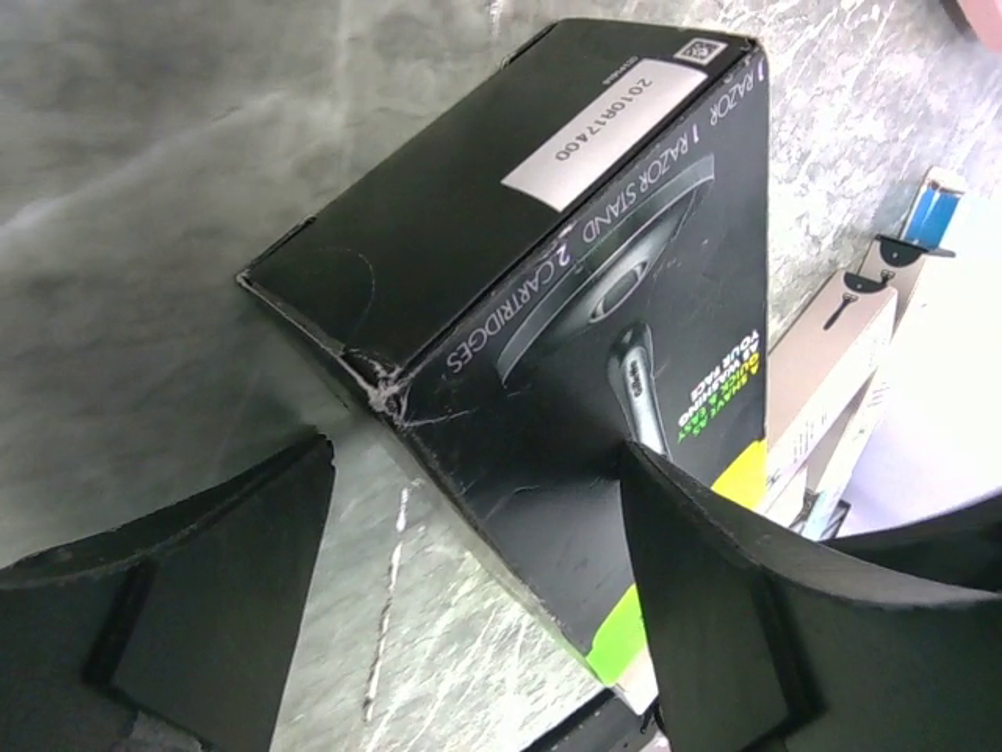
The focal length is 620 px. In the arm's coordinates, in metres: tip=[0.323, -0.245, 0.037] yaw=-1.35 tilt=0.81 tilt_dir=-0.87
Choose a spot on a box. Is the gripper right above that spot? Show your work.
Box: at (534, 290)
Going straight down, the gripper lands at: (474, 452)
Gap right in the picture ≈ -0.006 m (as if seen from straight overhead; perspective puts the point's pixel right of the landing spot)
Gap up in the picture ≈ 0.052 m
Picture right, in the arm's axes = (cos(yaw), sin(yaw)) = (cos(-1.35), sin(-1.35)) = (0.219, -0.976)
Picture up, in the arm's axes = (-sin(yaw), cos(yaw)) = (0.976, 0.219)
Move = gap right × picture right + gap up × picture up = -0.006 × (0.219, -0.976) + 0.052 × (0.976, 0.219) = (0.049, 0.017) m
New position = tip + move = (0.323, -0.245) + (0.049, 0.017) = (0.372, -0.228) m
Length of the move = √(0.049² + 0.017²) = 0.052 m
Lined up (within 0.02 m)? 0.052 ≥ 0.02, so no
